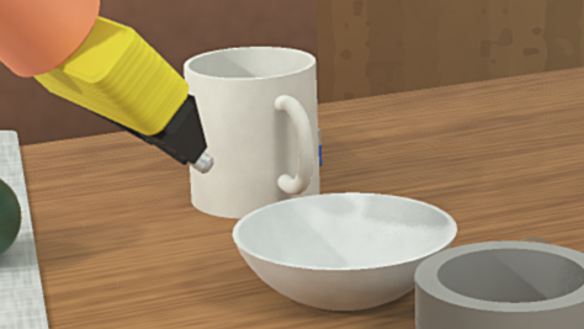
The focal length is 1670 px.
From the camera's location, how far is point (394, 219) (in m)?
1.005

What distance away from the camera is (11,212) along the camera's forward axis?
101.1cm

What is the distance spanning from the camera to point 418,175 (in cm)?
117.0

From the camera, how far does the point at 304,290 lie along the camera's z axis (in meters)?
0.916

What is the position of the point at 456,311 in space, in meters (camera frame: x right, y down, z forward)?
(0.081, 0.072, 0.822)

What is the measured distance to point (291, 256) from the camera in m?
0.995

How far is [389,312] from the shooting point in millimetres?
938

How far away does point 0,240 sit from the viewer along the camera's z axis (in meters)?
1.008

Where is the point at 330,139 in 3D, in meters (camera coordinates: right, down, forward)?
(0.029, -0.019, 1.260)

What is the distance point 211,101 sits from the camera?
108.0cm
